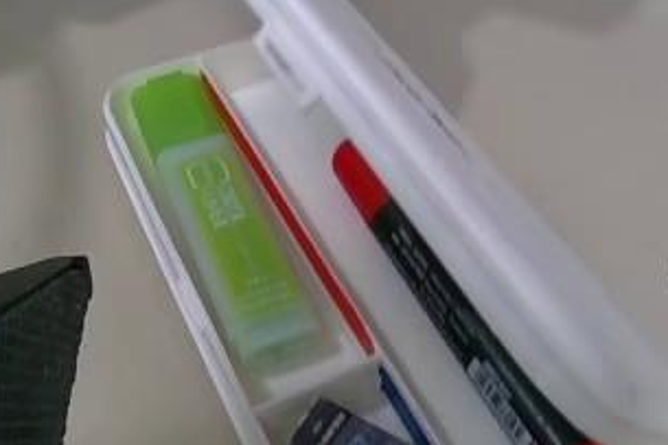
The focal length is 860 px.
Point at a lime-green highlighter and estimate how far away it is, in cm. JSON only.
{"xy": [257, 292], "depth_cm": 23.4}
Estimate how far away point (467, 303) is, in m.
0.23
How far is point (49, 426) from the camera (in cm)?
8.7
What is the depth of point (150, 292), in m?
0.26
